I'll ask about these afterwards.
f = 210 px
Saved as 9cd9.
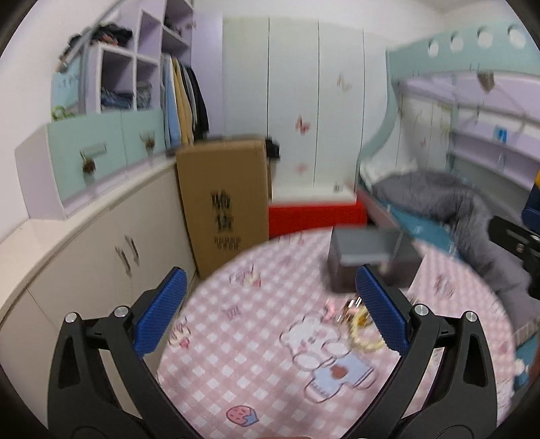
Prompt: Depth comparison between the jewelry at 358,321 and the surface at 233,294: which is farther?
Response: the surface at 233,294

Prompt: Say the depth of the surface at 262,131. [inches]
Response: approx. 60.6 inches

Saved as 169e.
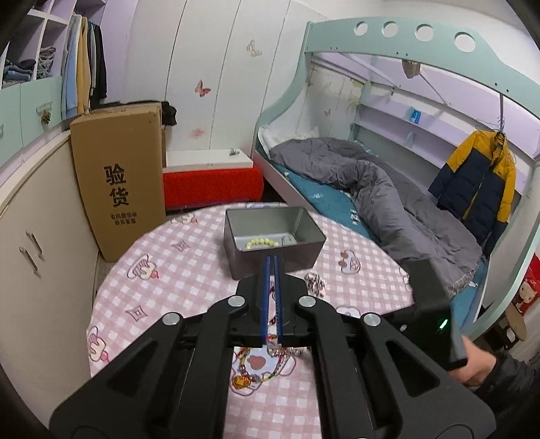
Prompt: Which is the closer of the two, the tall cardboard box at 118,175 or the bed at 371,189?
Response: the tall cardboard box

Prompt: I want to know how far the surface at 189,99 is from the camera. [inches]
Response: approx. 50.7 inches

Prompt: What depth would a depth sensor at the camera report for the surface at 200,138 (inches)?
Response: approx. 59.3 inches

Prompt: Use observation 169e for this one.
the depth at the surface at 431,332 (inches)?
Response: approx. 4.1 inches

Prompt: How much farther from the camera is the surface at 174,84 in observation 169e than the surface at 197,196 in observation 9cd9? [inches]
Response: 6.6 inches

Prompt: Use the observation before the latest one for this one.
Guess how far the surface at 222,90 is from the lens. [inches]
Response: approx. 53.0 inches

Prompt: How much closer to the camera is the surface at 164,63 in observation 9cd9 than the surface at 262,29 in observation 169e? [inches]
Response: 12.5 inches

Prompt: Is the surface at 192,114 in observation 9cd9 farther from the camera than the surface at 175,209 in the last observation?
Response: no

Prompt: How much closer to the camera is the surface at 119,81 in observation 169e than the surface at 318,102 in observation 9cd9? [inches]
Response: 21.1 inches

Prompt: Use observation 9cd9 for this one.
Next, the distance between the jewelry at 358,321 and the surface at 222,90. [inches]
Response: approx. 62.4 inches

